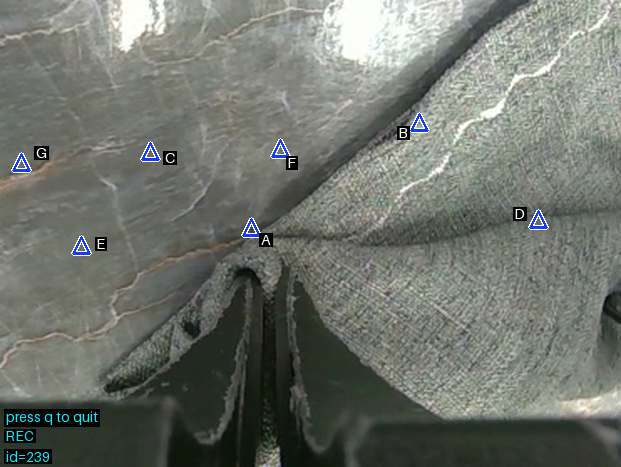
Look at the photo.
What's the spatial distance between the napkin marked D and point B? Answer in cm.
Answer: 6.0
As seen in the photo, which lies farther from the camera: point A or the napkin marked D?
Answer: napkin marked D
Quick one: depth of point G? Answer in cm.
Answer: 11.6
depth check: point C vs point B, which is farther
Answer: point B
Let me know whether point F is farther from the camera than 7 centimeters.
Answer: yes
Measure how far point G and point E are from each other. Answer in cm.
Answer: 2.2
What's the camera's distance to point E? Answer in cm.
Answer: 13.2
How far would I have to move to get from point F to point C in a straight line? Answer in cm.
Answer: 3.0
